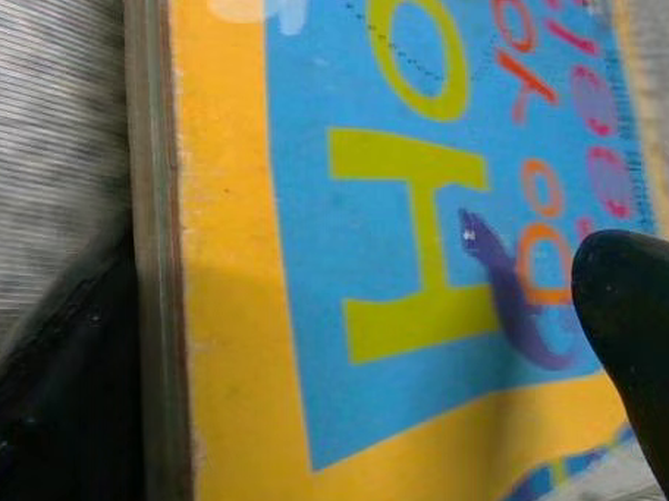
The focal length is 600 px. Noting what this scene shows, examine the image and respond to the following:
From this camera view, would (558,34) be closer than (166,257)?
No

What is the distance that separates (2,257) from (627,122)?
0.526ft

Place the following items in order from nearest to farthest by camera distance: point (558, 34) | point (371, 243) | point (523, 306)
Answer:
point (371, 243) < point (523, 306) < point (558, 34)

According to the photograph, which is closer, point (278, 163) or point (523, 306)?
point (278, 163)

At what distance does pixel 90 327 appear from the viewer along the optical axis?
67 millimetres

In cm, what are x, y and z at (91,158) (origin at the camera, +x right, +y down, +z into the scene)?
(-3.4, -1.3, 8.3)

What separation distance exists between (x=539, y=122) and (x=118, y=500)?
0.351ft

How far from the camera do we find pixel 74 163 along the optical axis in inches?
3.21

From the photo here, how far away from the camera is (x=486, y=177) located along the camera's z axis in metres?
0.11

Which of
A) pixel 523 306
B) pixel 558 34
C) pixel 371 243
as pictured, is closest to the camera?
pixel 371 243

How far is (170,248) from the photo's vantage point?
6.8 centimetres

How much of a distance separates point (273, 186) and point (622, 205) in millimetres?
114

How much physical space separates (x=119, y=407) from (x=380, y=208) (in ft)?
0.14

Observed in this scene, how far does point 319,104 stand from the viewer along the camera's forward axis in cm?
8.3

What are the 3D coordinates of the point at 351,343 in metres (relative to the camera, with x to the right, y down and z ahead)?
(0.002, 0.012, 0.081)

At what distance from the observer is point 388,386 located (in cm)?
8.4

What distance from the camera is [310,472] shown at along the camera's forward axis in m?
0.07

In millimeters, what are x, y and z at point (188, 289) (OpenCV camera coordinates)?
(-16, 4, 67)

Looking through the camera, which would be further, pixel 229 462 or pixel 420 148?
pixel 420 148

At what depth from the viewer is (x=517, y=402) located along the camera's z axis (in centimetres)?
10.4

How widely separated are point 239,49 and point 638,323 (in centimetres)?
6.5

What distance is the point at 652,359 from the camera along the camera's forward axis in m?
0.08
